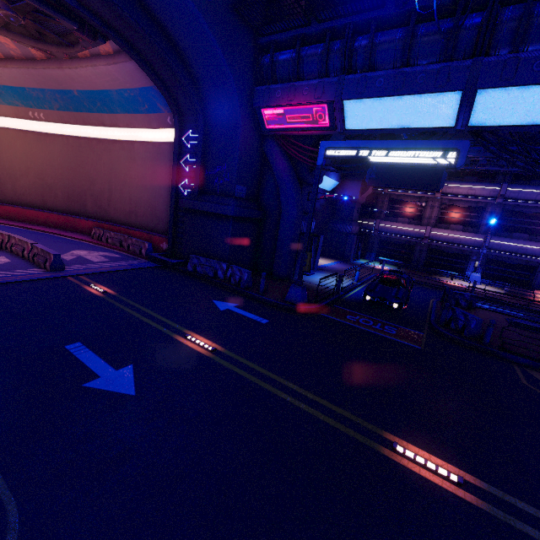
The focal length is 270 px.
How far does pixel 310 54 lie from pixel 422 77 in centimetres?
542

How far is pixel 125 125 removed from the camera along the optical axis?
19.4 meters

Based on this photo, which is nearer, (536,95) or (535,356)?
(536,95)

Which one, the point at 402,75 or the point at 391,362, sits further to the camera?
the point at 402,75

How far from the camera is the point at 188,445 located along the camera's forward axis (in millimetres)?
4883

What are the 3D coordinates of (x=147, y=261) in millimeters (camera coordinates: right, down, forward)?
(-7836, -566, 17234)

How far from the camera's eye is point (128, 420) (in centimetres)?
521

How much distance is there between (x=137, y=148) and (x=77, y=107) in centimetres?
568

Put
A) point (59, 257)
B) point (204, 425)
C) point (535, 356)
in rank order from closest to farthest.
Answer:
point (204, 425) → point (535, 356) → point (59, 257)

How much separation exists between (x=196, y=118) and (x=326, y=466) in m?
17.6

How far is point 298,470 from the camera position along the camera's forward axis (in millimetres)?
4711

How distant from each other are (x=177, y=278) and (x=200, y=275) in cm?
123

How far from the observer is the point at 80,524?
3.53 meters

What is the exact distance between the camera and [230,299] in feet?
41.1

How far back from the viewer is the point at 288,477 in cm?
455

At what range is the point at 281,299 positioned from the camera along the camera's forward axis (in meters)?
13.1

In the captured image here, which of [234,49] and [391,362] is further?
[234,49]

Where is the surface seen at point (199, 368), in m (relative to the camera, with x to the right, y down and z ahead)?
(-1.86, 2.60, 7.14)

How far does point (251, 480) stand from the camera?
442cm

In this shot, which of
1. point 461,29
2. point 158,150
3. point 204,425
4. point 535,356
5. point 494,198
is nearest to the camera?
point 204,425

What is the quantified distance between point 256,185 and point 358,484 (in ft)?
50.4

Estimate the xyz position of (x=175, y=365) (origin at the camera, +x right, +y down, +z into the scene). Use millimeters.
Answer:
(-2473, 2517, 7098)

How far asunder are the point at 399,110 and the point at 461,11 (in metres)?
3.32
